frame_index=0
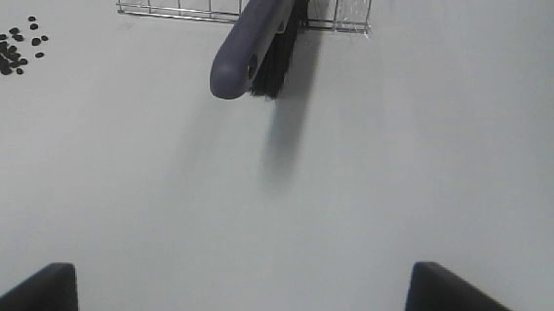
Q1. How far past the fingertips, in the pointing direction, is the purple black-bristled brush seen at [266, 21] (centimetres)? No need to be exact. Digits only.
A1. 28

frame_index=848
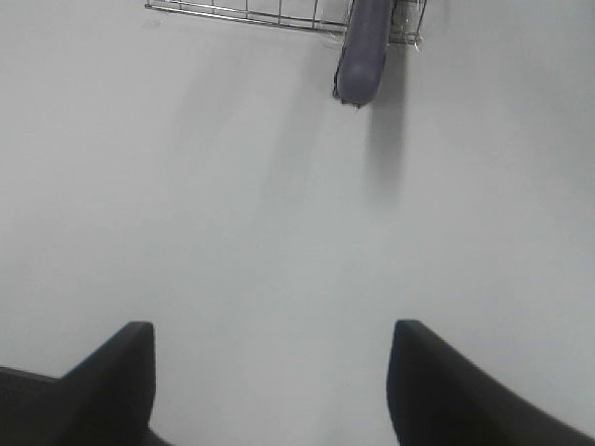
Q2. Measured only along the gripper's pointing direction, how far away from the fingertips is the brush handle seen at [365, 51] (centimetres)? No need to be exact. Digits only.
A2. 24

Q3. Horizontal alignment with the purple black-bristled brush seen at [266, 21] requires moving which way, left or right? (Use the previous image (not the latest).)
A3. right

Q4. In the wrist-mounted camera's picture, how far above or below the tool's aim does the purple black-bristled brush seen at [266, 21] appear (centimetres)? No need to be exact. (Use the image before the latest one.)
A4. 5 up

